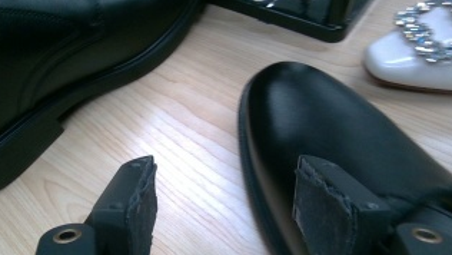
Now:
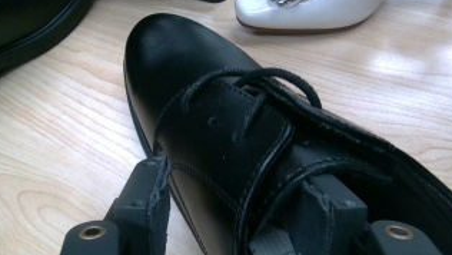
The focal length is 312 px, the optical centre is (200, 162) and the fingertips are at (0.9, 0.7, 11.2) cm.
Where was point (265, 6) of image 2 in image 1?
[408, 61]
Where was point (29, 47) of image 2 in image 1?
[124, 74]
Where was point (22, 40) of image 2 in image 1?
[118, 66]
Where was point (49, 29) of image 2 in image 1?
[146, 56]
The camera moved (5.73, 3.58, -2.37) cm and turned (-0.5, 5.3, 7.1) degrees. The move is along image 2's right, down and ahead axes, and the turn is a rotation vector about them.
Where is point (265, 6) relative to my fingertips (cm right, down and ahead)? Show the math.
Same point in image 1: (408, 61)
Lens distortion: small
With the camera's turn undone = (408, 61) rotated by (0.5, -5.3, -7.1) degrees = (356, 41)
Shift in x = 356 − 265 = 91 px
Pixels from centre = 356 − 200 = 156 px
Depth = (focal length × move right − pixels from centre × move ahead) ÷ shift = (312 × 5.73 − 156 × (-2.37)) ÷ 91 = (1787.76 − (-369.72)) ÷ 91 = 2157.48 ÷ 91 = 23.7 cm
Right of the camera ≈ 4.9 cm
Down from the camera ≈ -12.0 cm
Offset = (right, down, depth) − fingertips = (4.9, -12.0, 23.7) − (0.9, 0.7, 11.2) = (4.0, -12.7, 12.5) cm
Between the fingers? no
